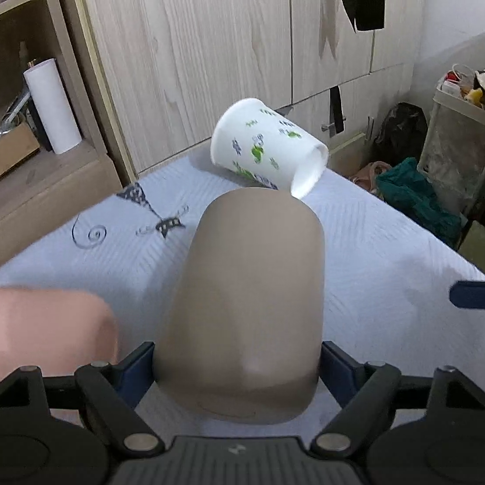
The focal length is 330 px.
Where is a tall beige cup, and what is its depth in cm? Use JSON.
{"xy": [253, 303], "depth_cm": 12.1}
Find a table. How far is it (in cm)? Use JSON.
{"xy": [385, 272], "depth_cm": 22.2}
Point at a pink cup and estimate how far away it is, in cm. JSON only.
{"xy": [34, 329], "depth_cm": 14.8}
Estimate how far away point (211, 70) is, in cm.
49.1
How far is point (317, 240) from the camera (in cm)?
15.5
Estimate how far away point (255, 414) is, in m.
0.12
